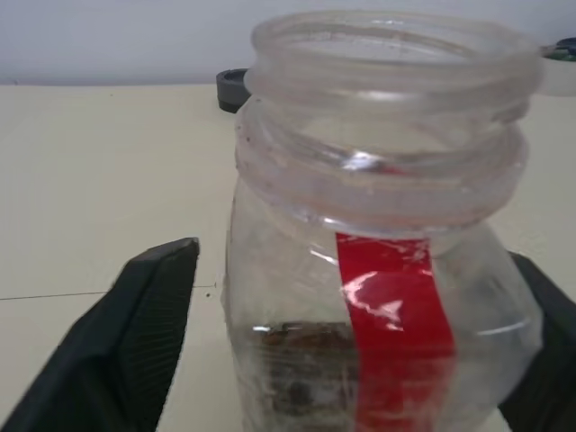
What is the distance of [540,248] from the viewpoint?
0.199 metres

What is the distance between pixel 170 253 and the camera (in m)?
0.081

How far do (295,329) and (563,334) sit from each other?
0.049 meters

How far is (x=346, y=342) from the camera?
0.062m

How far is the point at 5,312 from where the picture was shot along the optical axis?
18.3cm

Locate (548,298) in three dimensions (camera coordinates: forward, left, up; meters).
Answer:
(0.069, -0.052, -0.016)

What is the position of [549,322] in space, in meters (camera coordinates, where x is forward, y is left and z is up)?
(0.066, -0.049, -0.020)

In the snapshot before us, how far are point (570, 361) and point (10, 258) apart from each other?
0.876 feet

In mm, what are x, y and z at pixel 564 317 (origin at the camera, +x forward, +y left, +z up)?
(65, -52, -19)

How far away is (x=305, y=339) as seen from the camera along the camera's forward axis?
0.067 metres

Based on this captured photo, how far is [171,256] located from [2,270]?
192 mm

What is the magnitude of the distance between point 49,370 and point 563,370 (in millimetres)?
87

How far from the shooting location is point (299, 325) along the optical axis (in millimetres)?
78

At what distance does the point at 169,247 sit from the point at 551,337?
0.269 ft

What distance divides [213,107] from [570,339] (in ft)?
1.274

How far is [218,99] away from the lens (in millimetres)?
382

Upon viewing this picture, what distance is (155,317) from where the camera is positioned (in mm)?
69

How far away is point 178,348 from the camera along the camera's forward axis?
0.081 metres
